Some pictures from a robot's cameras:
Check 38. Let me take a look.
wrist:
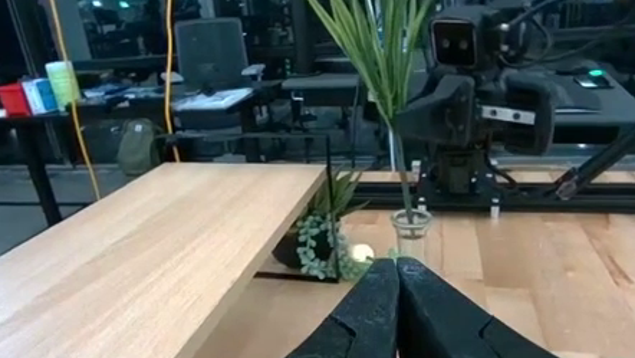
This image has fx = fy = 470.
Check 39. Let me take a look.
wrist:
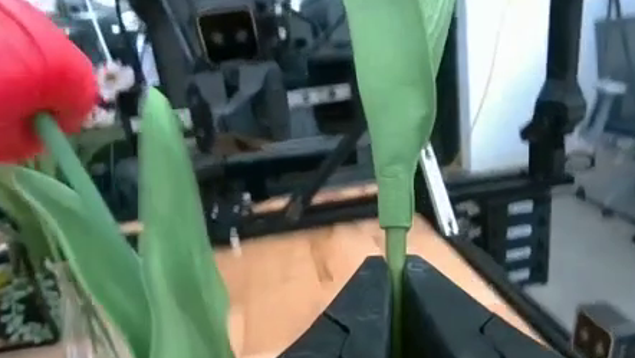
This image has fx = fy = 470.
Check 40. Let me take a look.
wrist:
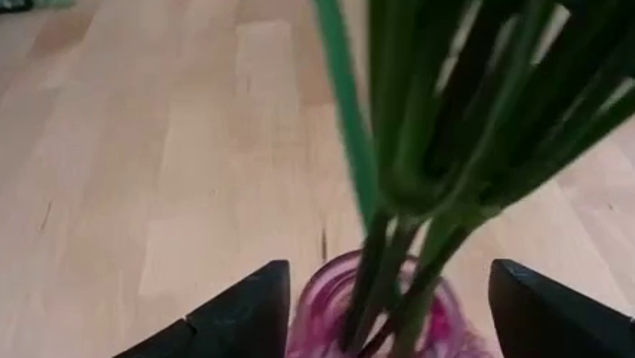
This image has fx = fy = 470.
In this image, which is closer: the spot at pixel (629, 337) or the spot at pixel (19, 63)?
The spot at pixel (629, 337).
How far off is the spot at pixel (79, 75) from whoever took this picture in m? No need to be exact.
0.4 m.
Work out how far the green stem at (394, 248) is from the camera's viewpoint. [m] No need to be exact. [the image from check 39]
0.1 m.
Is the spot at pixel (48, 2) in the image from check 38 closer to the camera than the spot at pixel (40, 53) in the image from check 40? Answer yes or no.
No.
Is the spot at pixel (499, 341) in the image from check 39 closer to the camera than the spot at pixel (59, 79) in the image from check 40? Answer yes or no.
Yes.
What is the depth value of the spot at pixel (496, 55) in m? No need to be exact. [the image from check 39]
3.2 m.
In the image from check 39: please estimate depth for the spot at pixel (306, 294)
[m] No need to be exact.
0.6 m.
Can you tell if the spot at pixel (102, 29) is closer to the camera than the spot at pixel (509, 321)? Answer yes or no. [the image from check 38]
No.
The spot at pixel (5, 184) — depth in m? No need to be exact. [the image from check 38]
3.7 m.
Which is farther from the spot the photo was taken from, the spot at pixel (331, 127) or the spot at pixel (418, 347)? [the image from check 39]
The spot at pixel (331, 127).
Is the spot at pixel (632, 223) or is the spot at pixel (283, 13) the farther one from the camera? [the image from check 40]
The spot at pixel (283, 13).
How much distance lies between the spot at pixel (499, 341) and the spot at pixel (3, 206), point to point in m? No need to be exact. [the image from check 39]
0.4 m.
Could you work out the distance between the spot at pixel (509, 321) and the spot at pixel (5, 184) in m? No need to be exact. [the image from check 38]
4.2 m.
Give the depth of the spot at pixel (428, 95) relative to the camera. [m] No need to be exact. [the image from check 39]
0.1 m.
